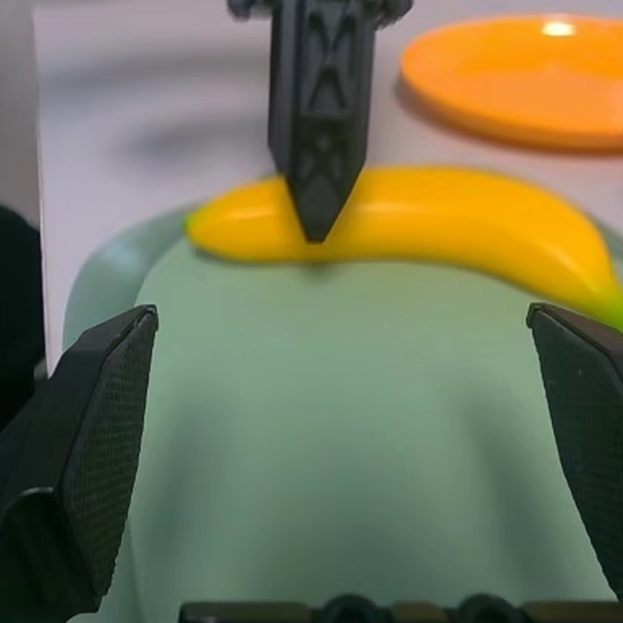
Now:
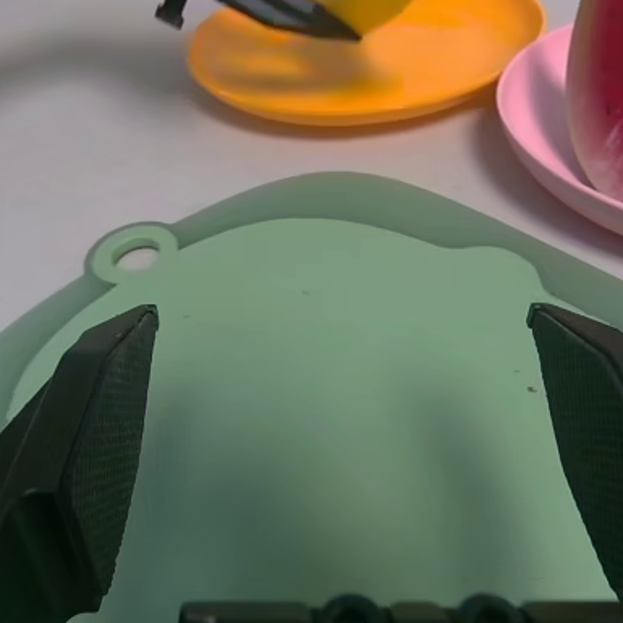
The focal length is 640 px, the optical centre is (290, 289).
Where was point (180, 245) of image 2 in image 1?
hidden
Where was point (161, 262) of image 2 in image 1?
hidden
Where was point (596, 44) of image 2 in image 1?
out of view
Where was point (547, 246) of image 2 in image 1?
out of view
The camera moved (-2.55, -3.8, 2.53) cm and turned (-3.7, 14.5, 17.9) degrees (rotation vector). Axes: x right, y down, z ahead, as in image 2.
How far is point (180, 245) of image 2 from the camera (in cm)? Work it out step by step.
In image 1: hidden, so can't triangulate
Estimated depth ≈ 27.3 cm
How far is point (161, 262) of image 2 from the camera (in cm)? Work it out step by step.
In image 1: hidden, so can't triangulate
Estimated depth ≈ 26.4 cm
